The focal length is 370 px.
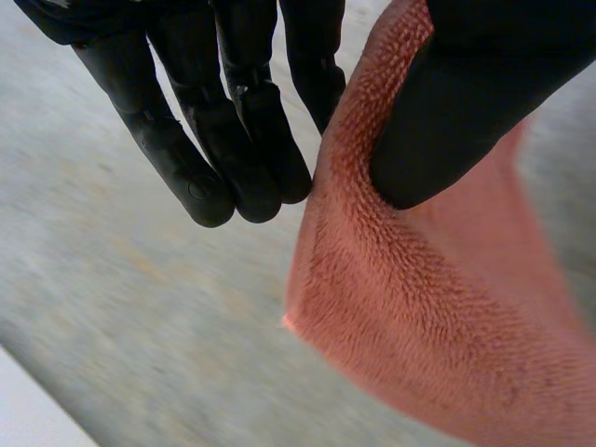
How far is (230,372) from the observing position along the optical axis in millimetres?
506

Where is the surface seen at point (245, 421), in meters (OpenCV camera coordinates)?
(-0.073, 0.267, 0.497)

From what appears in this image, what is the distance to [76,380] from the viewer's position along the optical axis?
1.692 ft

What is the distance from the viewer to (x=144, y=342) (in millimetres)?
518

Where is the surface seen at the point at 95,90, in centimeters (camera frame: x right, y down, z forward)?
(-32.1, -21.4, 57.1)

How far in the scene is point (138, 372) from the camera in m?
0.514

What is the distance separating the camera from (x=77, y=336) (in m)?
0.524

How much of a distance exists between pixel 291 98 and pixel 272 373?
0.401 metres

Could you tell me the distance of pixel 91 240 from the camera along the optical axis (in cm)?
54.0

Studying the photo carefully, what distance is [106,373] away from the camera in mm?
515

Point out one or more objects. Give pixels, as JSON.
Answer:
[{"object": "orange towel", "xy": [420, 306]}]

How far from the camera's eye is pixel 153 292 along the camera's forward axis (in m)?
0.525

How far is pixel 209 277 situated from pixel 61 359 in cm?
24.5

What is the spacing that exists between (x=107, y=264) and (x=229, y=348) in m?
0.219

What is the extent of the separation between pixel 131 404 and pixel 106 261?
207 mm
